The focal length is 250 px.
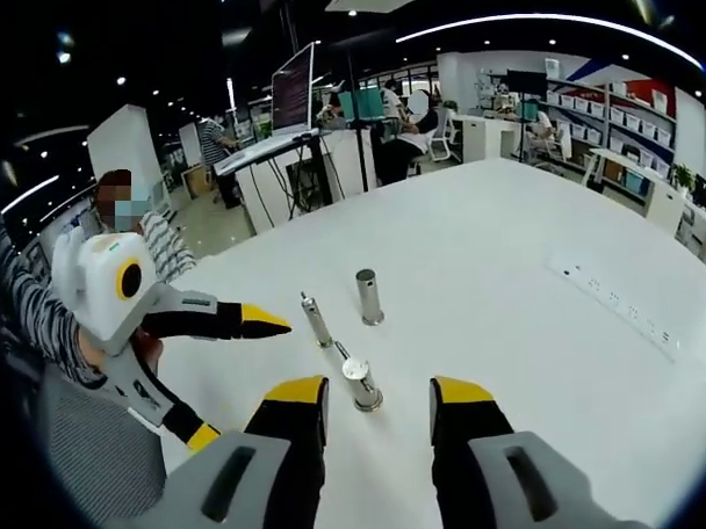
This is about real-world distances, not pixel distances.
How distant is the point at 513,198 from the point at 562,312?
366 millimetres

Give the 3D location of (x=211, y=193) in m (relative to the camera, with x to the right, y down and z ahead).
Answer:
(-2.795, -1.418, 4.153)

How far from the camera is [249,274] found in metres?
0.394

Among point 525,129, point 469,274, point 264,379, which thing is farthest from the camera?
point 525,129

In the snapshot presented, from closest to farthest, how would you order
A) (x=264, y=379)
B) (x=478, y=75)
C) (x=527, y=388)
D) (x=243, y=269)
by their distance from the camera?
(x=527, y=388) → (x=264, y=379) → (x=243, y=269) → (x=478, y=75)

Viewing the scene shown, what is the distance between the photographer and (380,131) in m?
2.413

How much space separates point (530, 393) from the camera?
0.160 meters

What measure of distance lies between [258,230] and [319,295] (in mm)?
1824

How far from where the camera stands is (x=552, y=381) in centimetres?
16.1

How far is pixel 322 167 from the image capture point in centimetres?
77.6

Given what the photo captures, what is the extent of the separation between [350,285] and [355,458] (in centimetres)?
21.9

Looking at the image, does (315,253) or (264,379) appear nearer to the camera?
(264,379)

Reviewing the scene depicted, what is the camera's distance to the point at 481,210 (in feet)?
1.482

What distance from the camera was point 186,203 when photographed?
4.139 m

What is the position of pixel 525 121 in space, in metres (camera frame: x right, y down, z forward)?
(2.507, -2.165, 2.512)

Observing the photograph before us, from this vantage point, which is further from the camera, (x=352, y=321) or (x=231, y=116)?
(x=231, y=116)

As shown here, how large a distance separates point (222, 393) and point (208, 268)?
11.84 inches

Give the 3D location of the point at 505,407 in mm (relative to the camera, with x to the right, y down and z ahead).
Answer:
(133, 126, 159)

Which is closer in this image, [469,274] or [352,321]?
[352,321]

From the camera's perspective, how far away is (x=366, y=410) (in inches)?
7.38

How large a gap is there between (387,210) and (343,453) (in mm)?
443

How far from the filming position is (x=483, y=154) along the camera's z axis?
9.006 ft

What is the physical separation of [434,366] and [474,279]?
14.3 cm
